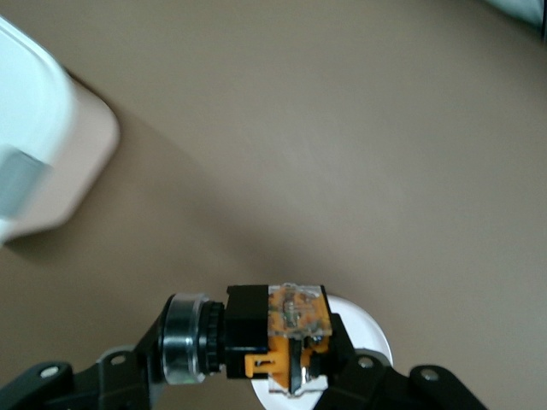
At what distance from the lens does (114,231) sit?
0.457 m

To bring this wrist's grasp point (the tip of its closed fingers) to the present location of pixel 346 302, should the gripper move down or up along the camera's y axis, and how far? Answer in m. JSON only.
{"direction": "down", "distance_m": 0.065}

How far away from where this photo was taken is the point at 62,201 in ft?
1.344

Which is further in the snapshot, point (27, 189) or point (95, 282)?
point (95, 282)

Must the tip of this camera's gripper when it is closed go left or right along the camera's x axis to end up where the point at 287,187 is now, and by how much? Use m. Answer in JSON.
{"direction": "right", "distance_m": 0.026}

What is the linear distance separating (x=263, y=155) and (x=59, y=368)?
1.172 ft

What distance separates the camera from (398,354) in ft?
1.435

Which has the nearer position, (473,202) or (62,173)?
(62,173)

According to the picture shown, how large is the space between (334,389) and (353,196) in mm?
357

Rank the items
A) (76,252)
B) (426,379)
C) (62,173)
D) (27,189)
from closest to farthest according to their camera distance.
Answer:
1. (426,379)
2. (27,189)
3. (62,173)
4. (76,252)

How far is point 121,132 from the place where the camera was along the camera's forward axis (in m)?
0.449

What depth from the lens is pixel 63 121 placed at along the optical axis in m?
0.310

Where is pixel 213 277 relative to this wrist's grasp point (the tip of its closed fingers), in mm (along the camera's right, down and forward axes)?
(-74, 36, 287)

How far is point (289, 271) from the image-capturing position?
1.453 ft

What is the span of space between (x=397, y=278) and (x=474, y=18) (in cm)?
34.4

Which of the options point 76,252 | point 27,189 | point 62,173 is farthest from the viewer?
point 76,252

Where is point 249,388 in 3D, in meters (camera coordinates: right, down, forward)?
(-0.037, 0.251, 0.453)

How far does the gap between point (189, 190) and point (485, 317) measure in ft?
1.391

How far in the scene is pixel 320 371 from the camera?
0.125m

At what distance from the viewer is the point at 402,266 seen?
0.432m

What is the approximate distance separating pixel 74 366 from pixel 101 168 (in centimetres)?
28.7

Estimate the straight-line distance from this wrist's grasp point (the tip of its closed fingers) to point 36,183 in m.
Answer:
0.284

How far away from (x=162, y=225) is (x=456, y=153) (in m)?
0.399

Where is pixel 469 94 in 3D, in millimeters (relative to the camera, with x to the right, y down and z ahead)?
(246, -143, 416)

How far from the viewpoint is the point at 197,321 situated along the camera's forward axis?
5.00 inches

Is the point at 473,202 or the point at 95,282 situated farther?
the point at 95,282

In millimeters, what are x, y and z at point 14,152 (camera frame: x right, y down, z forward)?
(-243, -50, 304)
